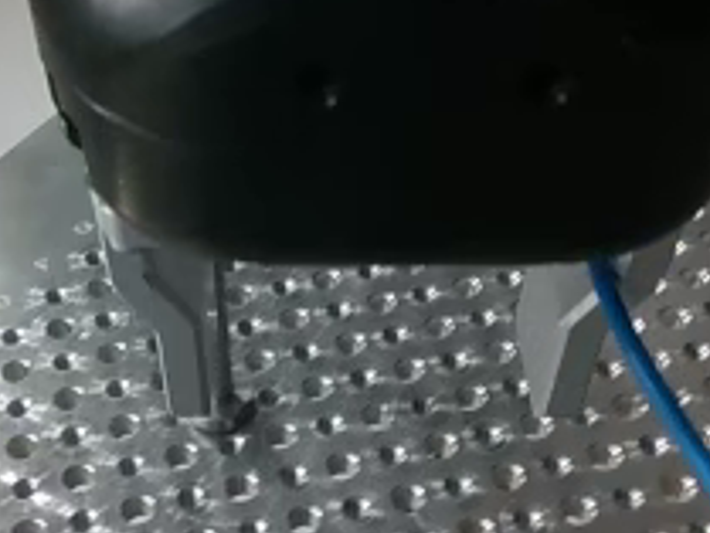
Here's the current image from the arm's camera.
Measure the straight-line distance from pixel <18, 86> to pixel <280, 426>.
[1] 20 centimeters
[2] 10 centimeters
[3] 5 centimeters
1
If I'm looking through this camera, how far away is pixel <497, 456>?
[1] 13 centimeters
[2] 28 centimeters
[3] 60 centimeters
[4] 127 centimeters
2
Range to pixel <521, 466>?
[1] 13 centimeters
[2] 28 centimeters
2
At what distance from the camera does pixel <280, 426> appear?
[1] 29 centimeters
[2] 20 centimeters
1
Estimate how far from the lens pixel <674, 293> is.
[1] 33 centimeters
[2] 57 centimeters
1
